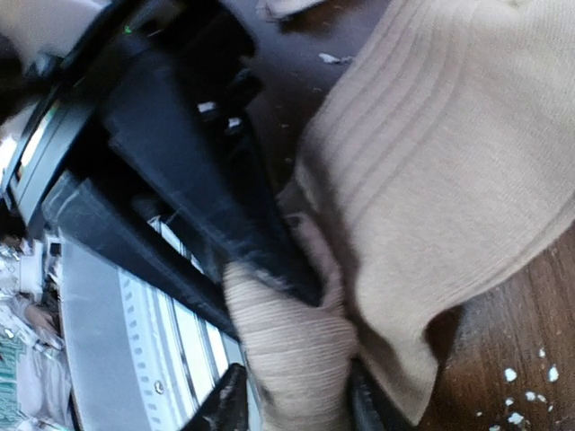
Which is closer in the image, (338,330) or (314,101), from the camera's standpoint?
(338,330)

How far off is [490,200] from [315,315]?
0.182 feet

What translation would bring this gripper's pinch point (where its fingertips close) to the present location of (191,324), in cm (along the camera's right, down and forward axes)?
(-5.7, 0.6, 6.3)

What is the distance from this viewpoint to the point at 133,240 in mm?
70

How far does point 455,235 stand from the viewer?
2.90 inches

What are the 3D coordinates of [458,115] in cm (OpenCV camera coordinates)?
(4.8, -2.8, 7.5)

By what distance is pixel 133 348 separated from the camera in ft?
0.666

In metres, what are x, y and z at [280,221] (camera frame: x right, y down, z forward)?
(-0.003, 0.002, 0.078)

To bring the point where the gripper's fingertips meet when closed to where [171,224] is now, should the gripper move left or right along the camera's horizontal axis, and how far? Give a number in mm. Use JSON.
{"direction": "left", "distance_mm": 48}

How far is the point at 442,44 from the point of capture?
8.0cm

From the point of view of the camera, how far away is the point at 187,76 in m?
0.062

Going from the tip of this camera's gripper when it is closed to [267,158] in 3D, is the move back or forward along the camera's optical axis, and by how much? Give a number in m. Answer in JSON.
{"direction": "forward", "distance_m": 0.036}

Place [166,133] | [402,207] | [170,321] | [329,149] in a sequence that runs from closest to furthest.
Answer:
[166,133] → [402,207] → [329,149] → [170,321]

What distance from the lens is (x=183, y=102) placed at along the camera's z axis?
2.36 inches

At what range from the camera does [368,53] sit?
99 mm

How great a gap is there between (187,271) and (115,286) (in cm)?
21.1

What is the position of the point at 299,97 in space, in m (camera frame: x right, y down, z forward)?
(0.003, -0.048, 0.121)

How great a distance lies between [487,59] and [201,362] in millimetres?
182

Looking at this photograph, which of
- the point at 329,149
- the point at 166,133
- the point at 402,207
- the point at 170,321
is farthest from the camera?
the point at 170,321

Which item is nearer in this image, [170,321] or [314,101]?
[314,101]

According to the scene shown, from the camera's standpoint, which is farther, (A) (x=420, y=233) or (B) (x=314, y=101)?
(B) (x=314, y=101)

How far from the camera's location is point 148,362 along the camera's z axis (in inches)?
7.22

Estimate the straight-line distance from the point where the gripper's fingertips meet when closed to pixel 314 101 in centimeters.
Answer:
10.3

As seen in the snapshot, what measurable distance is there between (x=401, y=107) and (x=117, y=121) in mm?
80

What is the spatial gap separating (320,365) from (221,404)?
3.0cm

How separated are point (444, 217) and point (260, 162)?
0.201 feet

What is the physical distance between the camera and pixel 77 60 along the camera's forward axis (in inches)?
2.37
